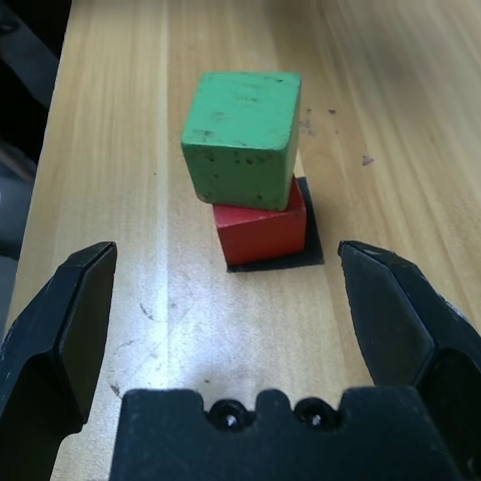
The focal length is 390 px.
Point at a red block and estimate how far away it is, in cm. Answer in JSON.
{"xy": [254, 234], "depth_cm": 17.3}
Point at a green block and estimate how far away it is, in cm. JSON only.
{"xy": [239, 135], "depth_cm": 13.6}
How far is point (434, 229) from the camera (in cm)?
18.4
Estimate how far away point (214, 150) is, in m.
0.138
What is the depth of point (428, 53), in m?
0.241
